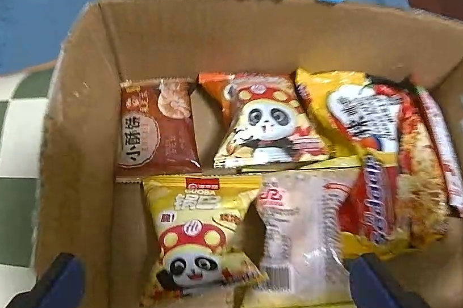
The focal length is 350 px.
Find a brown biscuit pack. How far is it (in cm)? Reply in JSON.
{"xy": [157, 128], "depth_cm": 26.9}
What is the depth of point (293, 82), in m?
0.29
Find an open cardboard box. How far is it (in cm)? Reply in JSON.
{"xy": [77, 134], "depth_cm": 20.3}
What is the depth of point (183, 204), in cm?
22.9
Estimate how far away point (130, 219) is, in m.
0.26
